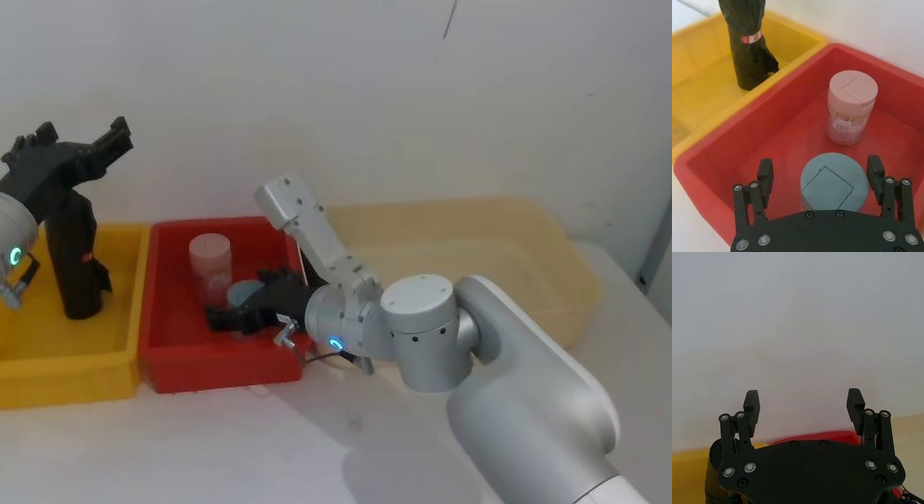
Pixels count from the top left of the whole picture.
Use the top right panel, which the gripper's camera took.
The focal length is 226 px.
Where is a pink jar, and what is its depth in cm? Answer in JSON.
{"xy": [851, 106], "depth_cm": 22.0}
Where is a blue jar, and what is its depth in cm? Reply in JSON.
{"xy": [832, 188], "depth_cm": 15.8}
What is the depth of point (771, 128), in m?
0.264
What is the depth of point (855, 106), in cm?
21.9
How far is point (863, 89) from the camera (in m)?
0.226
